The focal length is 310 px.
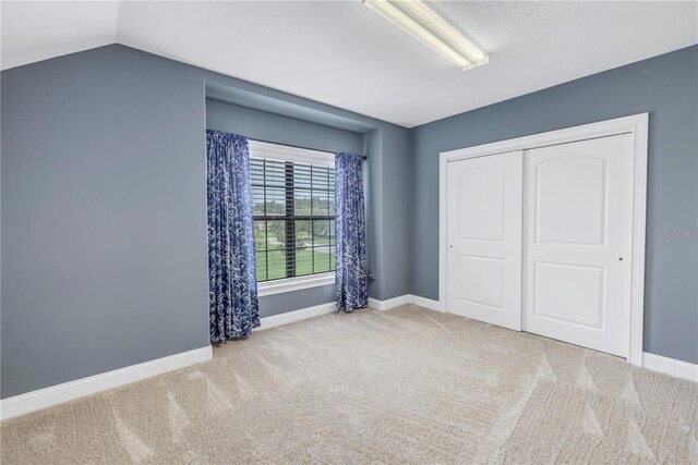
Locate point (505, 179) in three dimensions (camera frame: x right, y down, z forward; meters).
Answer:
(1.77, -0.60, 3.50)

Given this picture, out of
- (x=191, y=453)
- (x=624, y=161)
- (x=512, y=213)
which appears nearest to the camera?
(x=191, y=453)

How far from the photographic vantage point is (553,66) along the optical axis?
2646 millimetres

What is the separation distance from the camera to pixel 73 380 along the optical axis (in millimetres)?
2172

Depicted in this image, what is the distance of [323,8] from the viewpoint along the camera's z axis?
1878mm

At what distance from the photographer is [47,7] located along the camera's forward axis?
5.21ft

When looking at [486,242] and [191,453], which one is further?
[486,242]

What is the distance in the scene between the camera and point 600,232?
2.85m

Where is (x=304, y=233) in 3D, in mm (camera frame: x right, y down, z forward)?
(-562, 14, 3943)

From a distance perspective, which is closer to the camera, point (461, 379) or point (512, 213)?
point (461, 379)

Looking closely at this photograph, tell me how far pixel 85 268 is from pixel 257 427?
1644mm

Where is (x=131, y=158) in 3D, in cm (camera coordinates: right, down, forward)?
(-166, -57, 237)

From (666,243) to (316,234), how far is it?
336 centimetres

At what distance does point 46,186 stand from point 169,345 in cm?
144

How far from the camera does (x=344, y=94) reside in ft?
10.5

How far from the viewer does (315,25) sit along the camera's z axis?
2051 millimetres

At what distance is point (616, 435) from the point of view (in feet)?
5.86

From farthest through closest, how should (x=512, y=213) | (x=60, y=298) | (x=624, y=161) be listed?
(x=512, y=213)
(x=624, y=161)
(x=60, y=298)

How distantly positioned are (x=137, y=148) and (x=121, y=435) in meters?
1.95

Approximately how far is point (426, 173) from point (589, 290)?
89.3 inches

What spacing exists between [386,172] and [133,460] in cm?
367

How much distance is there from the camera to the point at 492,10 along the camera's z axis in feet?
6.28

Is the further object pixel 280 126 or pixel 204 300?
pixel 280 126
